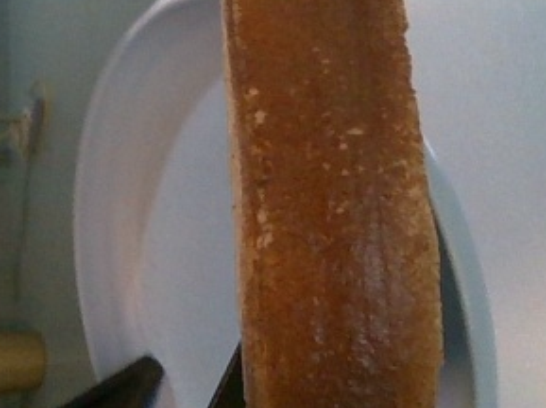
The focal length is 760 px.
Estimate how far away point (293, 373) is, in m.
0.07
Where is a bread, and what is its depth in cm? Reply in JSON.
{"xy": [331, 208], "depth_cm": 7.0}
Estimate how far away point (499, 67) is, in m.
0.49
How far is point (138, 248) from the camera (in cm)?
31.5
